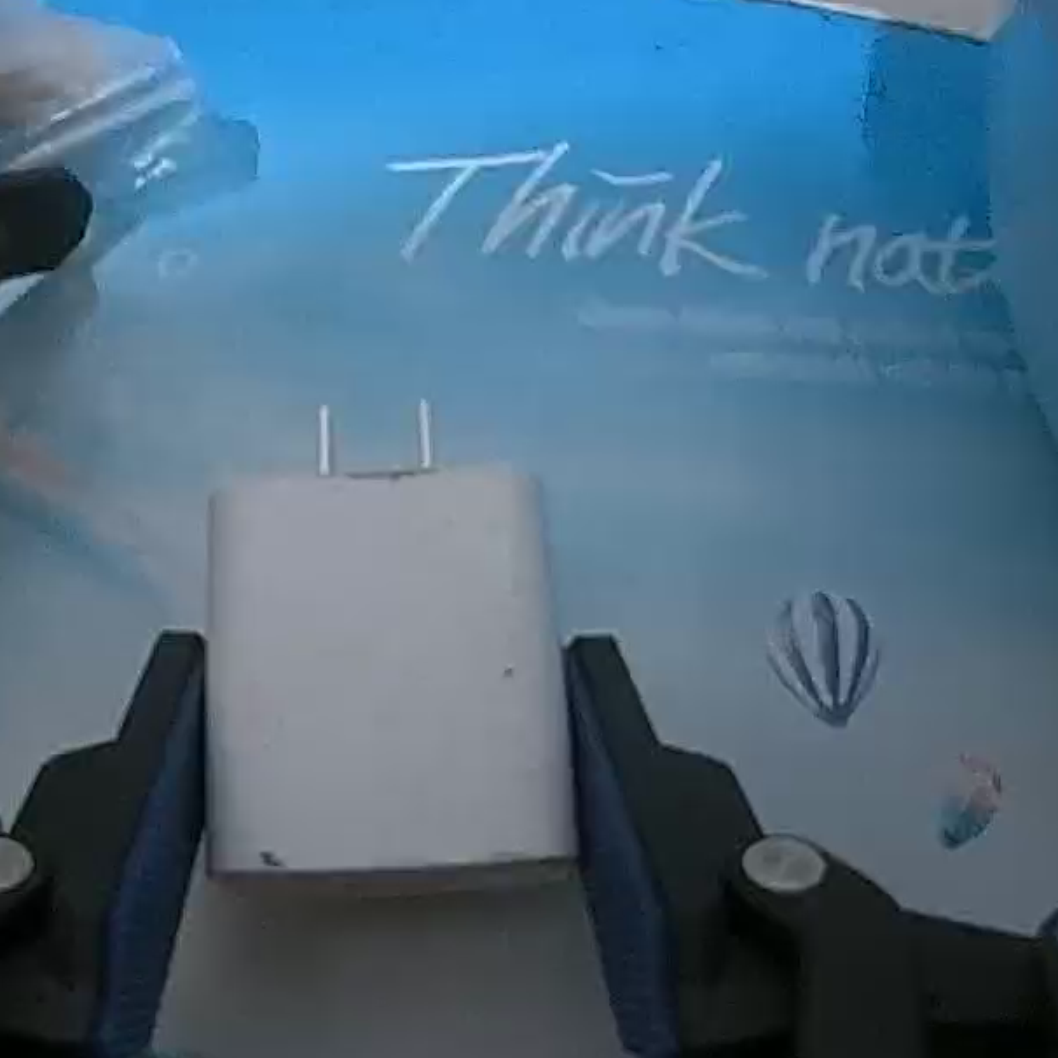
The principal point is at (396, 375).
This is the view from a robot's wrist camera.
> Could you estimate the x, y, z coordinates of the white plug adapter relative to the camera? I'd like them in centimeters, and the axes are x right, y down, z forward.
(0.0, 2.9, 10.5)
